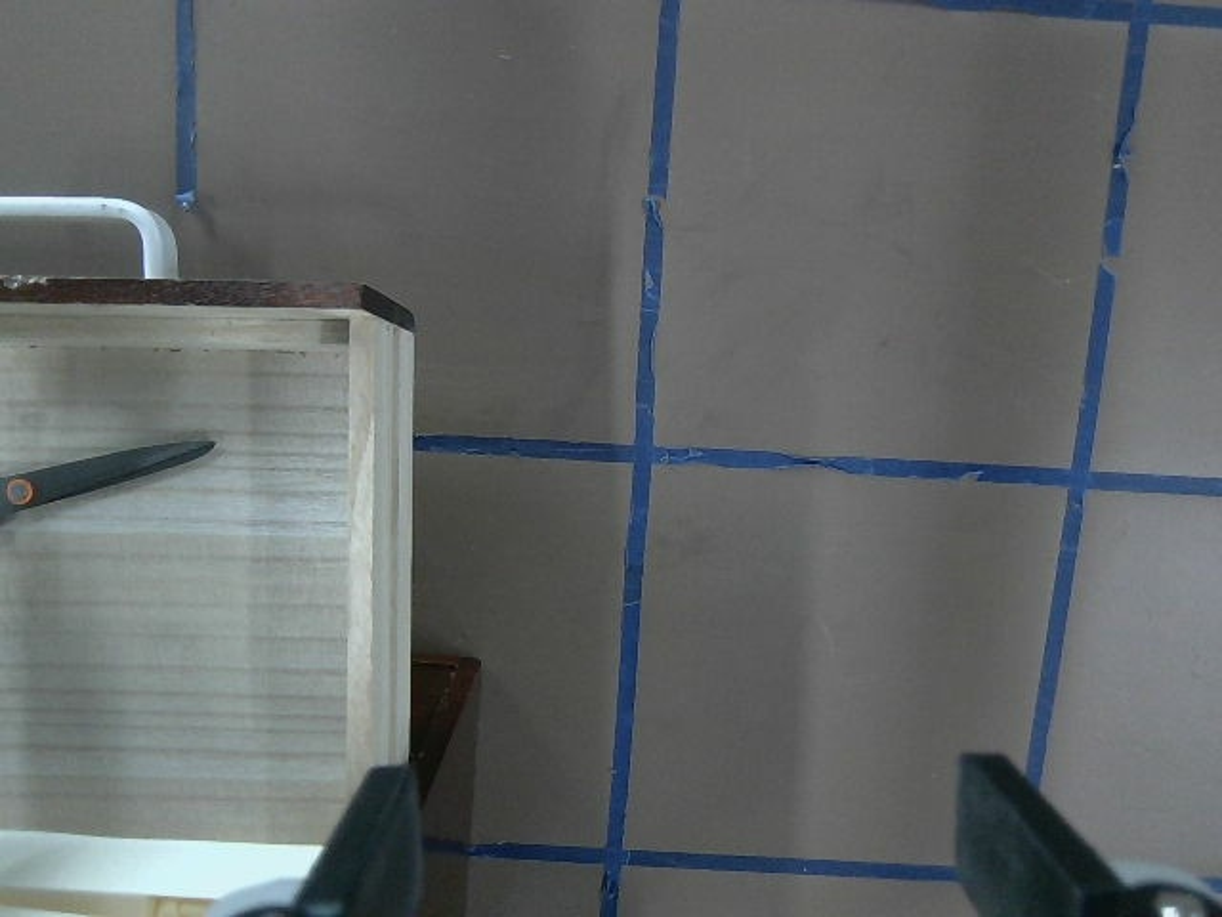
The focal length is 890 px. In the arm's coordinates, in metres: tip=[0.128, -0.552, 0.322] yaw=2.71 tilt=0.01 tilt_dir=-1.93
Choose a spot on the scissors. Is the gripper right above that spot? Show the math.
Scissors: pixel (35, 488)
Where the gripper would land: (639, 505)
Offset right in the image ~ -0.255 m
Offset up in the image ~ 0.030 m
Image right, in the arm's axes = (cos(yaw), sin(yaw)) = (cos(2.71), sin(2.71)) = (-0.908, 0.418)
Image up, in the arm's axes = (-sin(yaw), cos(yaw)) = (-0.418, -0.908)
Move = offset right * image right + offset up * image up = -0.255 * (-0.908, 0.418) + 0.030 * (-0.418, -0.908) = (0.219, -0.134) m
Goal = tip + move = (0.128, -0.552) + (0.219, -0.134) = (0.347, -0.686) m
Distance to move = sqrt(0.219**2 + (-0.134)**2) = 0.257 m
Lined up (within 0.02 m)? 0.257 >= 0.02, so no
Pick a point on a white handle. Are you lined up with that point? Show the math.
White handle: pixel (27, 209)
Where the gripper would land: (639, 505)
Offset right in the image ~ -0.227 m
Offset up in the image ~ 0.139 m
Image right, in the arm's axes = (cos(yaw), sin(yaw)) = (cos(2.71), sin(2.71)) = (-0.908, 0.418)
Image up, in the arm's axes = (-sin(yaw), cos(yaw)) = (-0.418, -0.908)
Move = offset right * image right + offset up * image up = -0.227 * (-0.908, 0.418) + 0.139 * (-0.418, -0.908) = (0.148, -0.221) m
Goal = tip + move = (0.128, -0.552) + (0.148, -0.221) = (0.276, -0.773) m
Distance to move = sqrt(0.148**2 + (-0.221)**2) = 0.266 m
Lined up (within 0.02 m)? 0.266 >= 0.02, so no
